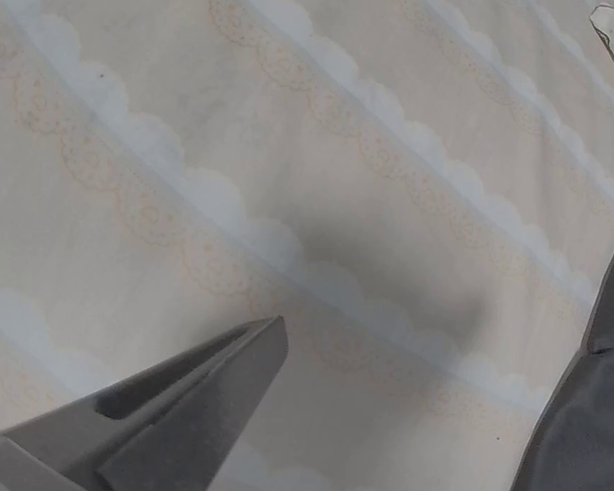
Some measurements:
The estimated distance from the surface at (438, 231) to the surface at (205, 267) is 4 inches.
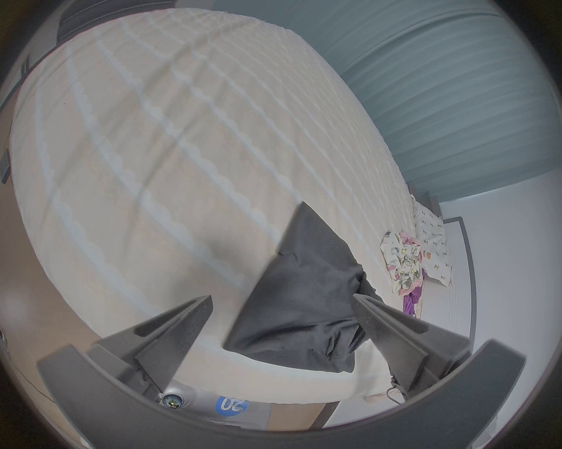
The estimated distance from the surface at (178, 163) to the surface at (222, 343) is 8 inches.
